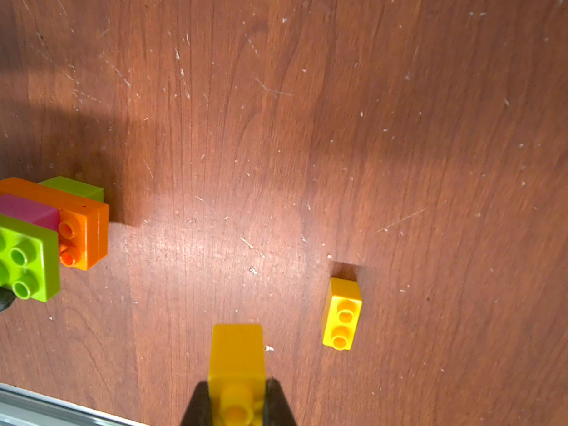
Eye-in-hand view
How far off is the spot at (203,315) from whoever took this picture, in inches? roughly 8.0 inches
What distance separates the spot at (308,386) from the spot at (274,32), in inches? roughly 8.0 inches
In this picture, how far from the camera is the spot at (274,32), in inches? roughly 5.8 inches
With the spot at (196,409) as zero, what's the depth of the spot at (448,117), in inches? roughly 3.3 inches
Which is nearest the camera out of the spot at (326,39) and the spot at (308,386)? the spot at (326,39)
